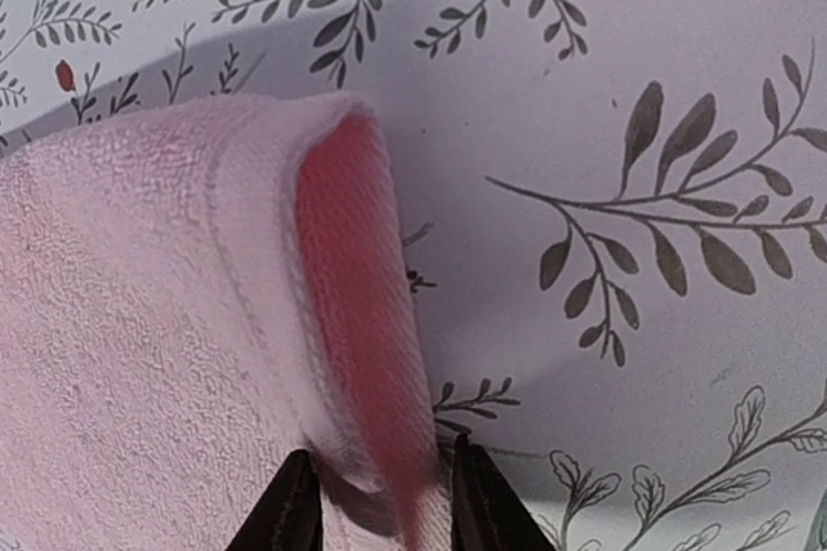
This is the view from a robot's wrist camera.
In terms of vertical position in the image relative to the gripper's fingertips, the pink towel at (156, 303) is further up.
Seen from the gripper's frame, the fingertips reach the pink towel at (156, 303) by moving 1.9 inches left, 1.0 inches up and 0.8 inches forward.
